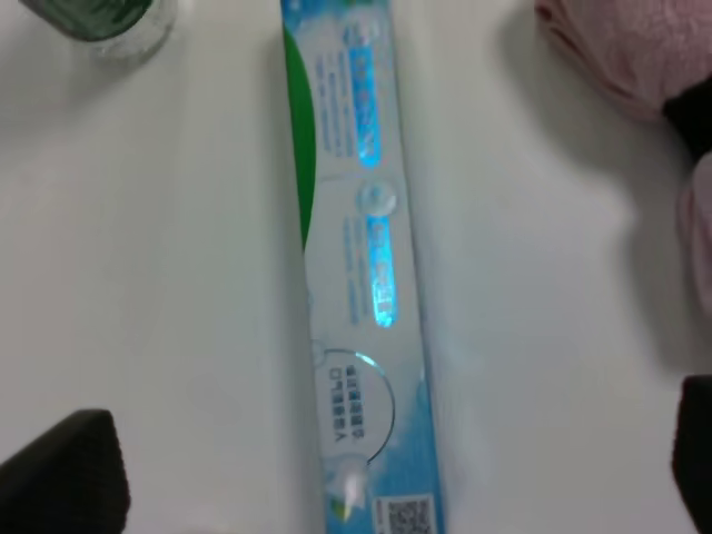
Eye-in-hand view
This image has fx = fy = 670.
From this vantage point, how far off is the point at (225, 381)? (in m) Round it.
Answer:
about 0.31 metres
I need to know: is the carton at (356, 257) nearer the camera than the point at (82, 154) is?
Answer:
yep
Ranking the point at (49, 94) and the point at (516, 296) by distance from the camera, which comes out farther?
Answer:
the point at (49, 94)
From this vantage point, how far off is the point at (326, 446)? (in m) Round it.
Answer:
about 0.26 metres
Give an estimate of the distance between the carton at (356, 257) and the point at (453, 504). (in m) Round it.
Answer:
about 0.11 metres
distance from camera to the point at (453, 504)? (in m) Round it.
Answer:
about 0.29 metres
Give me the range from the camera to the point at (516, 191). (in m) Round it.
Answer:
about 0.30 metres
